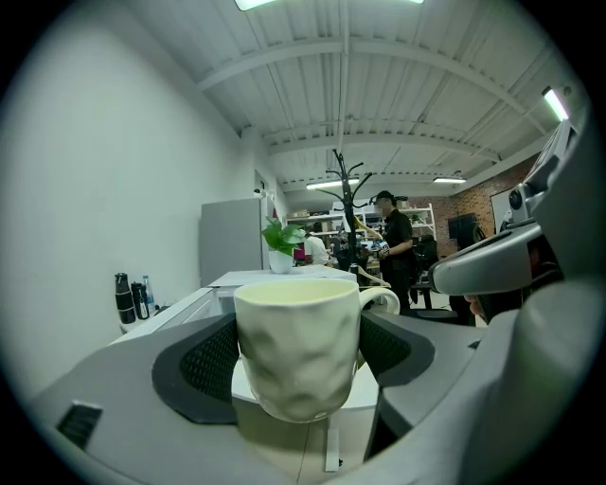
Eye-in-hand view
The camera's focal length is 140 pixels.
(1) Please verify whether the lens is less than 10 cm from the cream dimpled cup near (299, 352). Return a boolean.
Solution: true
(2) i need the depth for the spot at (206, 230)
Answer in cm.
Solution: approx. 95.1 cm
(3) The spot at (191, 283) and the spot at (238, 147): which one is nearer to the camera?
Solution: the spot at (191, 283)
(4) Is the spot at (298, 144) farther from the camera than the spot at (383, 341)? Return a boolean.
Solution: true
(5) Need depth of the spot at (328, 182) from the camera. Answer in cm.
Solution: approx. 289.2 cm
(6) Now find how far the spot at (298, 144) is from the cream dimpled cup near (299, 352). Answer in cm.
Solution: approx. 265.4 cm
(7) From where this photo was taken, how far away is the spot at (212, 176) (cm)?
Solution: approx. 115.5 cm
